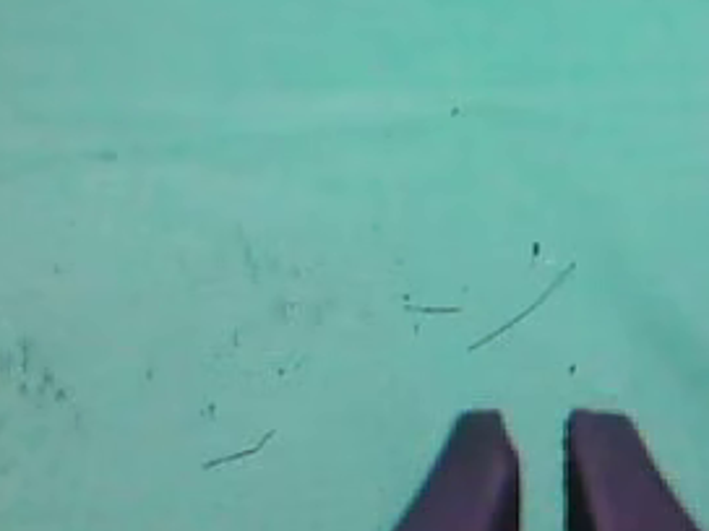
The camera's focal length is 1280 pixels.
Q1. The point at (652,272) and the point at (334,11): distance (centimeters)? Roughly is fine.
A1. 17 cm.

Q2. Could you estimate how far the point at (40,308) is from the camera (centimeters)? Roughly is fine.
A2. 35 cm.

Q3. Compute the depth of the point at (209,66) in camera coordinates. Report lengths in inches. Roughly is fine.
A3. 17 in.

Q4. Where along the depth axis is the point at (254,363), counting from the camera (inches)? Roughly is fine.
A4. 13 in.

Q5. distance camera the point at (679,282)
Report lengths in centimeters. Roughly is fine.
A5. 31 cm.

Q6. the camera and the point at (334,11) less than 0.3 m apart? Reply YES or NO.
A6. NO.

